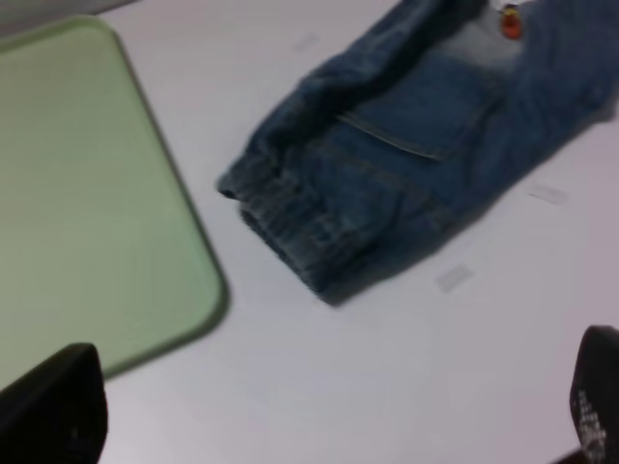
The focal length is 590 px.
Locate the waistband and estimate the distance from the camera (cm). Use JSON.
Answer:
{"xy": [290, 217], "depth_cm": 44.3}

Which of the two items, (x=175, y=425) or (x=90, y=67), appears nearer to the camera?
(x=175, y=425)

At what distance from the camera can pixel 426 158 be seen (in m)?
0.476

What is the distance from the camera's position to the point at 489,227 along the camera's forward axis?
467mm

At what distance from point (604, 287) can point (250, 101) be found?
0.334 meters

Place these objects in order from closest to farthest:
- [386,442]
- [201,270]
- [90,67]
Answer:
[386,442], [201,270], [90,67]

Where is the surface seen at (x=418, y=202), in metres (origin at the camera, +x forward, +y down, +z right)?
(0.453, -0.022, 0.083)

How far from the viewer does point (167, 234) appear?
0.480 meters

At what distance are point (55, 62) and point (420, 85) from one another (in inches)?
13.91

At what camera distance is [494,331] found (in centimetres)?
42.6

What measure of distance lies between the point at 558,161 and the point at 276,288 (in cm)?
25.6

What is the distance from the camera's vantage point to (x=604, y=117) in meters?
0.509

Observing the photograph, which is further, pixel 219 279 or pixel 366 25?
pixel 366 25

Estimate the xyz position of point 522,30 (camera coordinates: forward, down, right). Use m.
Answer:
(0.521, -0.176, 0.186)

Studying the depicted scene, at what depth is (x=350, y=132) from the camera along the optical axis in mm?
491

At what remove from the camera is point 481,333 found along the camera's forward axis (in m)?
0.426

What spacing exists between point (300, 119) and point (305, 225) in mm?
94

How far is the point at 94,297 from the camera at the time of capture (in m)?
0.456
